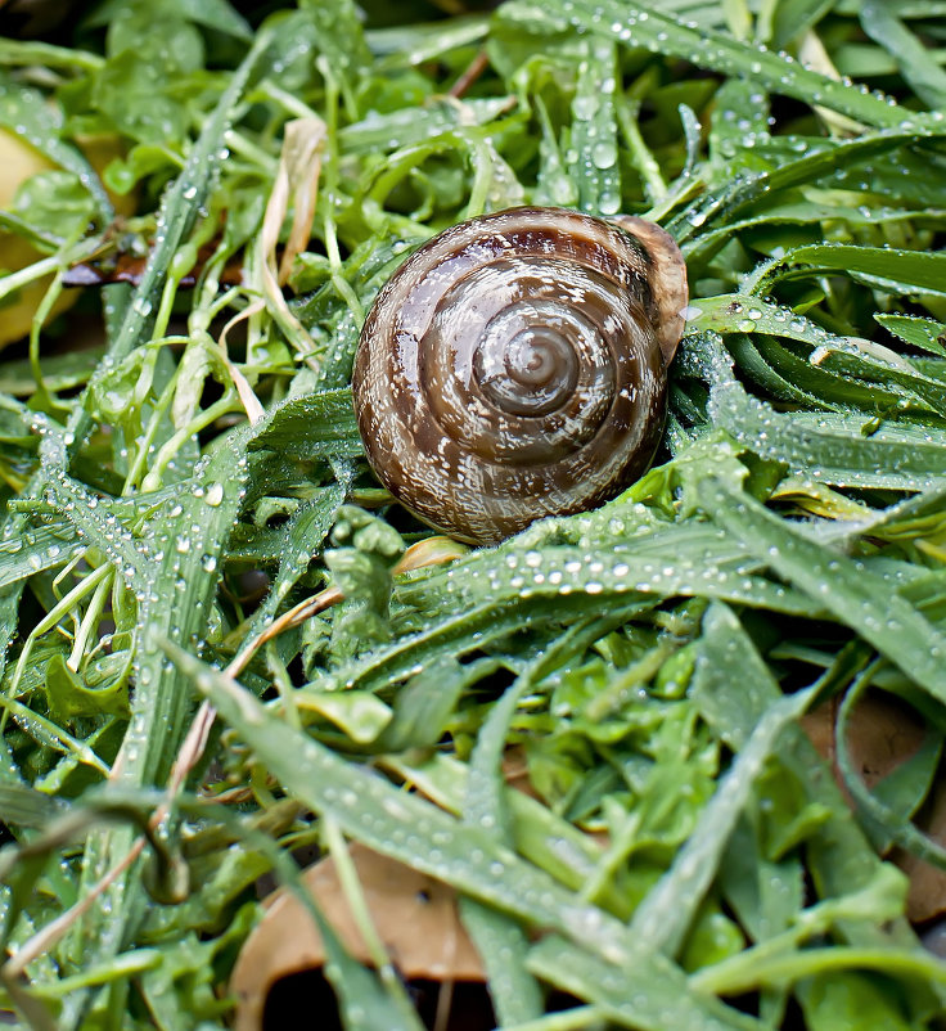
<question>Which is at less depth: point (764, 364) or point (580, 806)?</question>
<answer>point (580, 806)</answer>
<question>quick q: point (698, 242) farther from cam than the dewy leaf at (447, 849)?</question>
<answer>yes</answer>
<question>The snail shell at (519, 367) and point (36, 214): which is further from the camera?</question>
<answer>point (36, 214)</answer>
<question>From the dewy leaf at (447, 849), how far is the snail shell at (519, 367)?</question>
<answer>40 mm</answer>
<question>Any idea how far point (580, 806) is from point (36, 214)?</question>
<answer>93 mm</answer>
